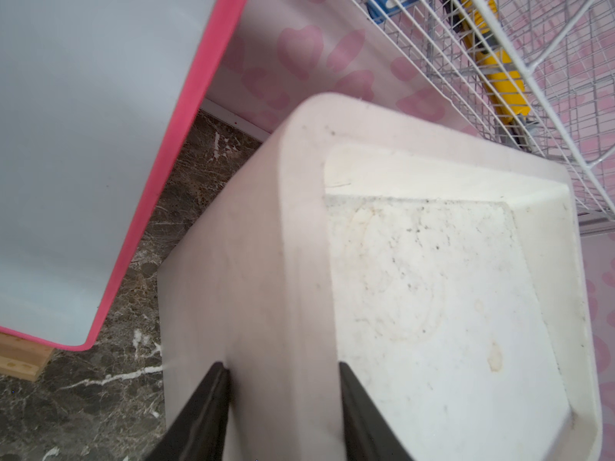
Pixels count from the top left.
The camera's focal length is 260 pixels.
Q1. If I'm looking through this camera, how far away is the spot at (585, 45)? (Unit: mm)
A1. 280

Q2. If I'm looking through this camera, how far away is the drawer seen at (298, 179)? (Unit: mm)
A2. 67

Q3. If I'm looking through this camera, how far away is the spot at (9, 44)? (Unit: mm)
A3. 60

Q4. If I'm looking through this camera, how far away is the spot at (44, 403)? (Unit: mm)
A4. 201

